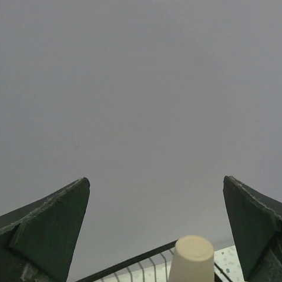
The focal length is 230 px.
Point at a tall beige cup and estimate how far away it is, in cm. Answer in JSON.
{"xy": [192, 261], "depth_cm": 32.9}
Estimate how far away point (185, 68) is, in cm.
45.9
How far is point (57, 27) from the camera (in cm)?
34.2
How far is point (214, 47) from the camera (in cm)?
46.6
